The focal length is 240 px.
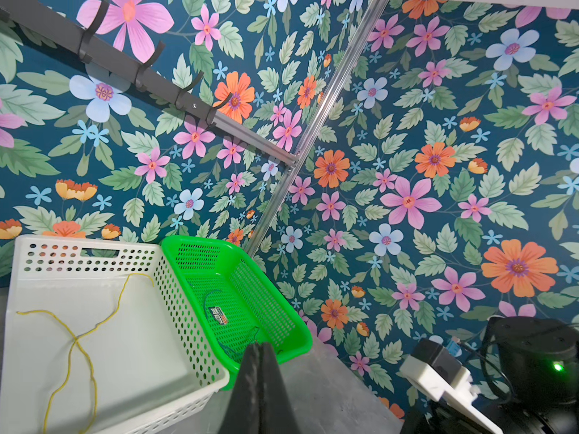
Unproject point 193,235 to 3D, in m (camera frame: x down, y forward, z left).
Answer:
(0.051, 0.679, 0.283)

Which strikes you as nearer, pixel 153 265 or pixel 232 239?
pixel 153 265

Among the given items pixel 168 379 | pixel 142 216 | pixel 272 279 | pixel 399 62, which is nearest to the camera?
pixel 168 379

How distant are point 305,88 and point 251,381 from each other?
773 mm

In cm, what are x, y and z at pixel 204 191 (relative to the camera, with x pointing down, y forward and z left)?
(-6.5, 63.0, 23.1)

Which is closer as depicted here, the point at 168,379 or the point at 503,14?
the point at 168,379

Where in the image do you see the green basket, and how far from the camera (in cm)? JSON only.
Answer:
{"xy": [190, 245], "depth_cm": 62.7}

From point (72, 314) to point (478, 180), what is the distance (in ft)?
3.03

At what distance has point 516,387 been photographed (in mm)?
274

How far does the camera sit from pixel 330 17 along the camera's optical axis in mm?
662

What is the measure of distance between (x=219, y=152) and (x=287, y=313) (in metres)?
0.42

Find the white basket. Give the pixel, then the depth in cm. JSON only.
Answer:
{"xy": [138, 248], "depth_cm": 51.1}

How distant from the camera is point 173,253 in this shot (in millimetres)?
591

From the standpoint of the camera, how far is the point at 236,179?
2.308 feet

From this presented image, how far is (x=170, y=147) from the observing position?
49.6 cm

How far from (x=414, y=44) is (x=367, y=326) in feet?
2.60

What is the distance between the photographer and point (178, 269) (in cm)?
49.4

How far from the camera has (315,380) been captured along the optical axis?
599mm

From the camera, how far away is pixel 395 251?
0.74 metres

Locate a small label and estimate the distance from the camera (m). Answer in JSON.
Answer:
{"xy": [219, 315], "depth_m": 0.588}
